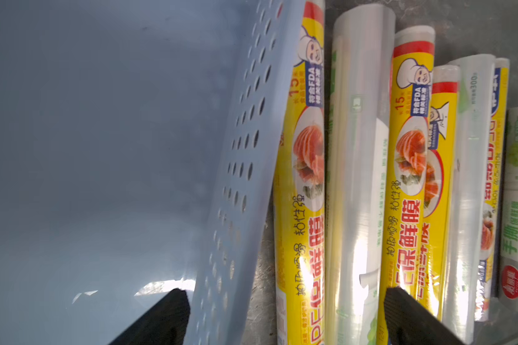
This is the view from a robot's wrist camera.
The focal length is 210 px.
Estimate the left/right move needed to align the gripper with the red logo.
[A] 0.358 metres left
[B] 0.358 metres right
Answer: [B] 0.358 metres right
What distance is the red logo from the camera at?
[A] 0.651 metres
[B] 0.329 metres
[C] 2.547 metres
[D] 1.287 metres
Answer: [B] 0.329 metres
